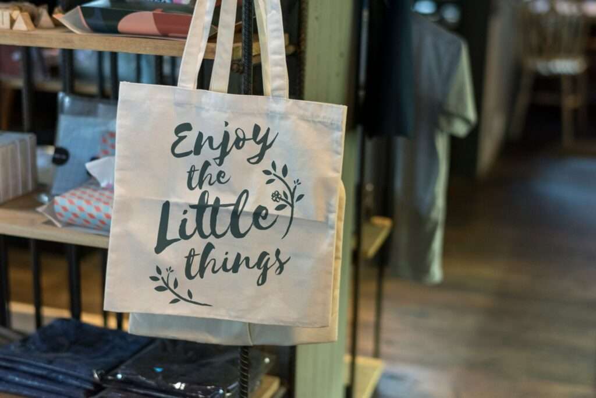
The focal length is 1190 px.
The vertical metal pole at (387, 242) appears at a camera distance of 3.204 m.
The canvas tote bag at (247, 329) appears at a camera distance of 1.980 m.
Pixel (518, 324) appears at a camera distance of 3.601 m.
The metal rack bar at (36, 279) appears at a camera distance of 2.477 m.
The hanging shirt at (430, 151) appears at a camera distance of 3.026 m.
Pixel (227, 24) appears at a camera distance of 1.860 m.
